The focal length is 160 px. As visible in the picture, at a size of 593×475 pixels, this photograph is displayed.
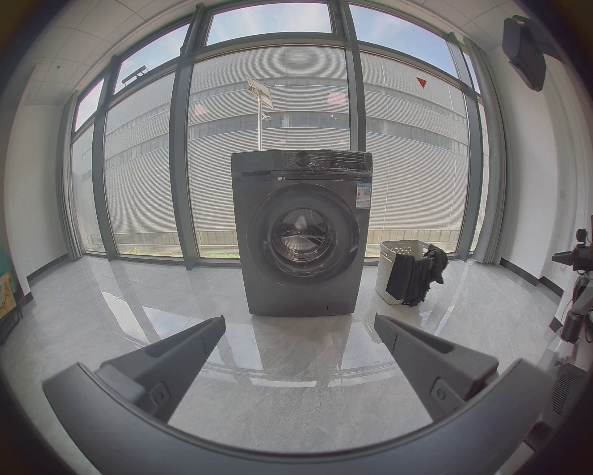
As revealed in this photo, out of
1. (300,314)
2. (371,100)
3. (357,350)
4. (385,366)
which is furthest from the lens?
(371,100)

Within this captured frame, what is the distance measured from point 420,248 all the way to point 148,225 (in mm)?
2538

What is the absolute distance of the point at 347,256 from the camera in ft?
2.36

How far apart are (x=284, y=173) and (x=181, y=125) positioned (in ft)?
4.07

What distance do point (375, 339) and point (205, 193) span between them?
1.61 meters

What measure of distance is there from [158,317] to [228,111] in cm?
160.7

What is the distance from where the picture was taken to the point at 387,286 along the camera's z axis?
2.725 feet

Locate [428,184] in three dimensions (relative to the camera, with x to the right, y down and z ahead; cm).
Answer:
(127.1, -50.7, 123.0)

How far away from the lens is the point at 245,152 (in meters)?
0.59

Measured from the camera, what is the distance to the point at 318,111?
1.07 m

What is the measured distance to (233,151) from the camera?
1.17 meters

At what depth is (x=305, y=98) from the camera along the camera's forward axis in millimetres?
1039

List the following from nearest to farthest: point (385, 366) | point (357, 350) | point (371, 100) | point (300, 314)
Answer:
point (385, 366) → point (357, 350) → point (300, 314) → point (371, 100)

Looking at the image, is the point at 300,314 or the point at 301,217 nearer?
the point at 301,217

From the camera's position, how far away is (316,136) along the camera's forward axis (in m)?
1.14

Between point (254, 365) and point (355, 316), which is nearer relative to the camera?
point (254, 365)

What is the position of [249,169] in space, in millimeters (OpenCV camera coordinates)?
(-185, -269, 596)

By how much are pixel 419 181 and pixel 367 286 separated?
108.8cm

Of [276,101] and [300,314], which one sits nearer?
[300,314]

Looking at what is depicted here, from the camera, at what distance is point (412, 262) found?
2.468 feet

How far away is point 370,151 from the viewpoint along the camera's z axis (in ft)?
3.81

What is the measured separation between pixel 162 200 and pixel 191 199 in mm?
364

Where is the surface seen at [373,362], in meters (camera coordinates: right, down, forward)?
(0.338, 0.546, 0.542)
